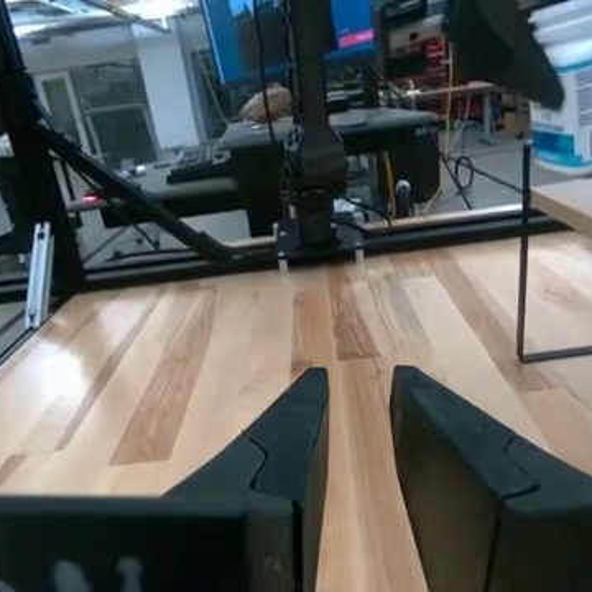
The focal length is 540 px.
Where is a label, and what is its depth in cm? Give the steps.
Pixel: (584, 132)
Endpoints: (582, 63), (582, 166)
Size in the image = 166 − 63 = 103 px
Actual size ≈ 5.2 cm
Distance from the camera = focal length × actual size ÷ size in the image = 540 × 5.2 ÷ 103 = 27.3 cm
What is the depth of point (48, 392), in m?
0.51
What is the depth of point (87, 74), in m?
3.64
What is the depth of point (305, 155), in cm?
67.9
